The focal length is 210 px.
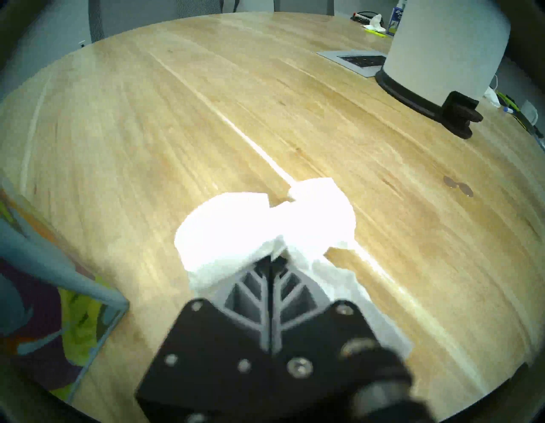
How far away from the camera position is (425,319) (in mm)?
108

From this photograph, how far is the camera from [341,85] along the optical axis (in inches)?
11.02

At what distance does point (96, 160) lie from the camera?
0.504 feet

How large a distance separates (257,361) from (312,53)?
0.47 m

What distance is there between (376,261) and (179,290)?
0.389 ft

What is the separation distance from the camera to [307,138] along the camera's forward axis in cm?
19.4

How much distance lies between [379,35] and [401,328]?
99.0cm

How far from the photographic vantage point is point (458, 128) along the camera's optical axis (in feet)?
0.81

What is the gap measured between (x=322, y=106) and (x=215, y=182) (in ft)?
0.54

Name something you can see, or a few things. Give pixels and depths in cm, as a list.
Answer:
- tissue (250, 224): 11.4 cm
- spill (458, 188): 18.1 cm

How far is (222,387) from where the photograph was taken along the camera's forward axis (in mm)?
44

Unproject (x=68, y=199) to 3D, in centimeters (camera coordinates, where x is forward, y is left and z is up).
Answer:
(12.9, 15.2, 0.8)

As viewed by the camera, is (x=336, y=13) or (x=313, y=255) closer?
(x=313, y=255)

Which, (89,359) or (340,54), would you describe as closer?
(89,359)

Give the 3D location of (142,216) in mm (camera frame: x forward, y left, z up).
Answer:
(129, 84, -4)

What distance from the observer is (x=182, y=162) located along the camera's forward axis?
160 millimetres

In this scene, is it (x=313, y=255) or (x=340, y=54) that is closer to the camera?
(x=313, y=255)

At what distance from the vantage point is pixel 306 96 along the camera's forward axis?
244 mm
